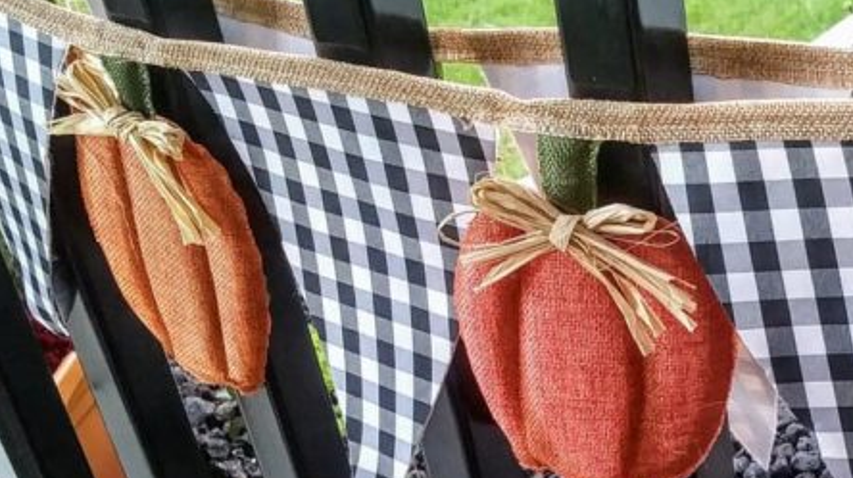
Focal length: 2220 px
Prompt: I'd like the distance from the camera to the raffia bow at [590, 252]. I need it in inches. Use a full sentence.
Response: In this image, the depth of the raffia bow at [590, 252] is roughly 39.6 in.

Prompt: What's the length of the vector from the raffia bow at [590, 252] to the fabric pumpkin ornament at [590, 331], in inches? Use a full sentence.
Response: A string stretched from the raffia bow at [590, 252] to the fabric pumpkin ornament at [590, 331] would measure 1.5 in.

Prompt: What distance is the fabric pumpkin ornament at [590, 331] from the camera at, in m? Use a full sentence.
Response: The z-distance from the camera to the fabric pumpkin ornament at [590, 331] is 1.021 m.

